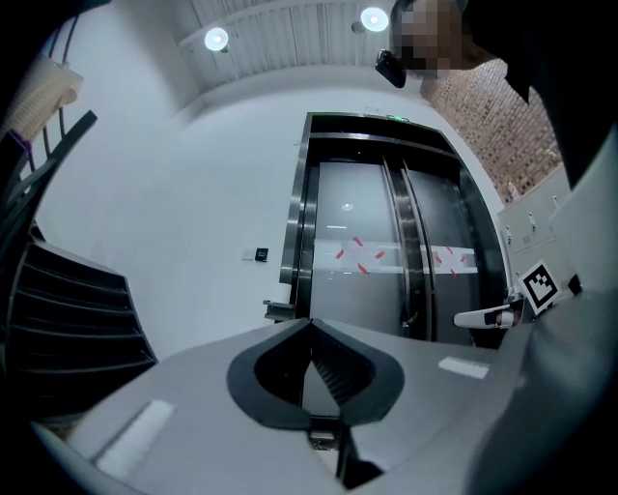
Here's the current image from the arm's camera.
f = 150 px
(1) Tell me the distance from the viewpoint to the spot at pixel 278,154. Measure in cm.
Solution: ~127.8 centimeters
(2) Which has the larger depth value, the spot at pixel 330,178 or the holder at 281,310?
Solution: the spot at pixel 330,178
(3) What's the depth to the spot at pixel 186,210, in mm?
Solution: ~1165 millimeters
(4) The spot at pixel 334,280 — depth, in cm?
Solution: ~103.1 centimeters
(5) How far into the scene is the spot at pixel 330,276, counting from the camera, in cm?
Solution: ~104.3 centimeters
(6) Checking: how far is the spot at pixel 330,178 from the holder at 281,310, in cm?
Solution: ~123.4 centimeters
